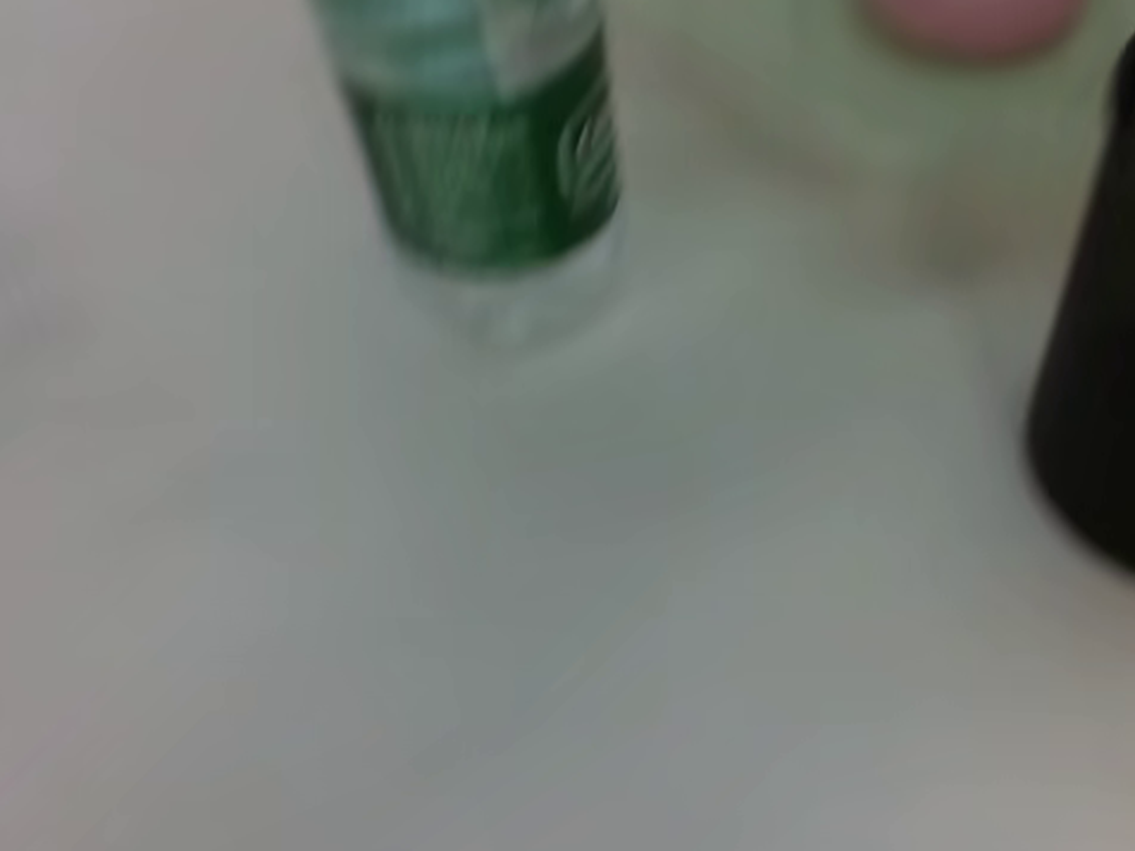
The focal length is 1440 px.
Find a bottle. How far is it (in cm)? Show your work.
Position in the image: (468, 63)
Endpoints: (368, 157), (615, 133)
Span in pixels = √((615 − 368)² + (157 − 133)²) = 248 px
Real span ≈ 5.4 cm
Depth = focal length × real span / span in pixels = 1440 × 5.4 / 248 = 31.4 cm
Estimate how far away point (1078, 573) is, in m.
0.321
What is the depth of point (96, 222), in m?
0.383
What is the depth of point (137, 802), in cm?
29.9
